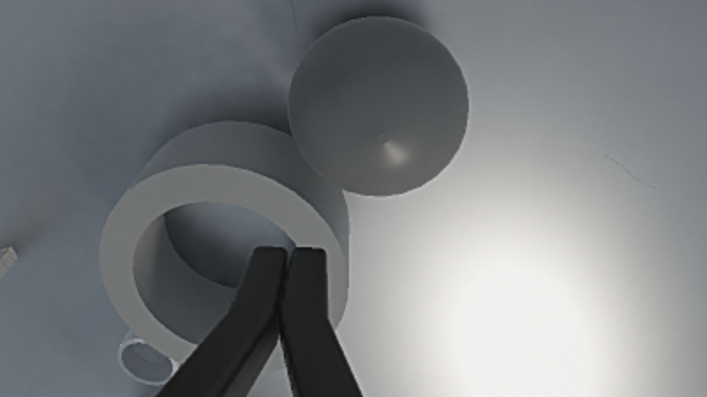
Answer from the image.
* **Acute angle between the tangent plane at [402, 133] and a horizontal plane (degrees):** 10
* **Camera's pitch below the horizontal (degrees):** 63
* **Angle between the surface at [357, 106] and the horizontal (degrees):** 23
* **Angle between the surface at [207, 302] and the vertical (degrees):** 0
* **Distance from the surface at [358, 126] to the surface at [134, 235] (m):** 0.104
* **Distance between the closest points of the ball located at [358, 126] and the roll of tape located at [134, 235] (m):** 0.008
